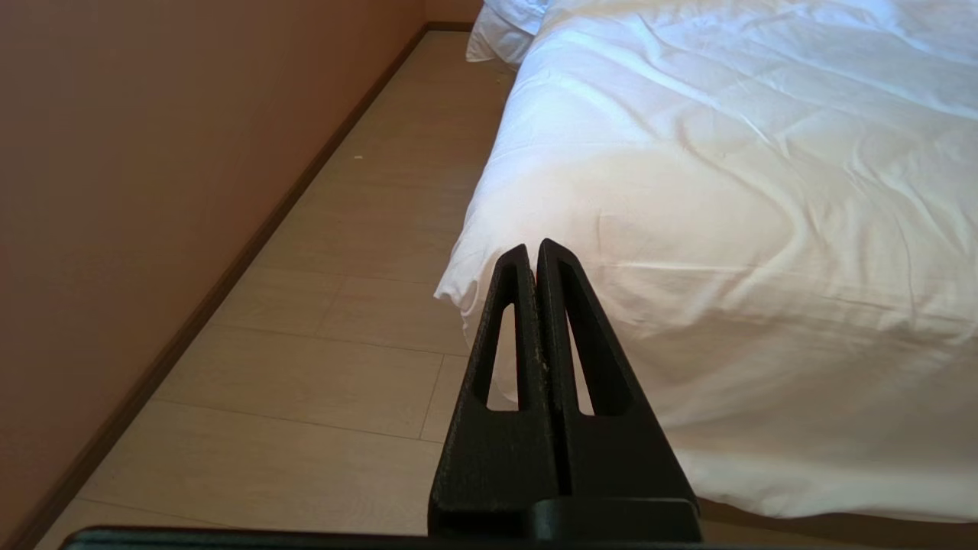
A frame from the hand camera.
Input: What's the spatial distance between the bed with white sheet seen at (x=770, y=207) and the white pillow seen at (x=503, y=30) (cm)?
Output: 101.7 cm
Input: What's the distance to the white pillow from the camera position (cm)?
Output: 125.9 cm
